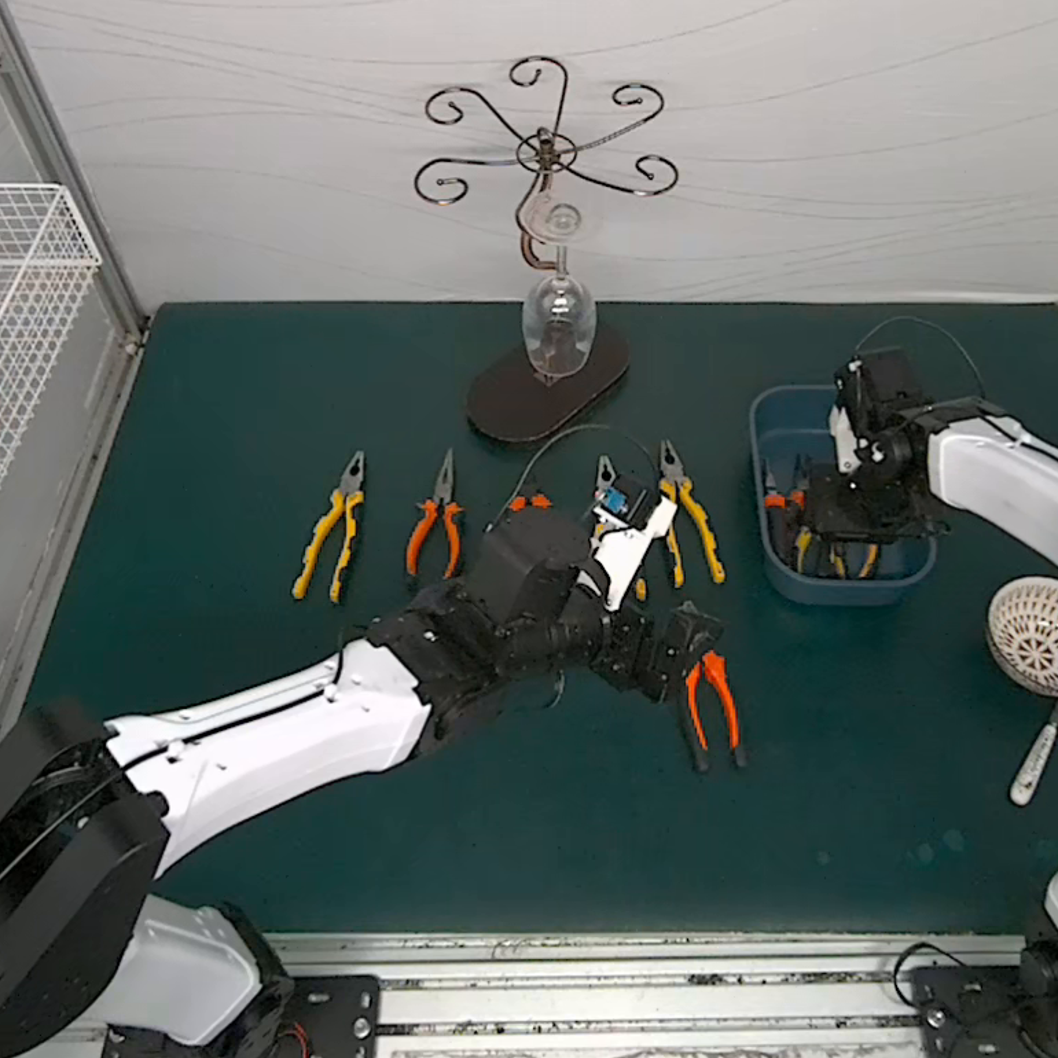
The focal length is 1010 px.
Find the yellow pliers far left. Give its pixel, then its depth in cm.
(346, 502), 104.3 cm
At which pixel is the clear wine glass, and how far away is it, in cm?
(557, 324), 97.7 cm
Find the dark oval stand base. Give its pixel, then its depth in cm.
(513, 406), 112.0 cm
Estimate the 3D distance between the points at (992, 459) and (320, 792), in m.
0.468
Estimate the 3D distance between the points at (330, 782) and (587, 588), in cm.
25.3
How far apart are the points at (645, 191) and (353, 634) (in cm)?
47.2
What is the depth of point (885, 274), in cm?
126.2
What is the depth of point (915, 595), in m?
0.954
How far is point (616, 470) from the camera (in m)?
1.072
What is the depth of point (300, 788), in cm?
53.2
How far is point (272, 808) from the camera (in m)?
0.529
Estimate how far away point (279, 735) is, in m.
0.517
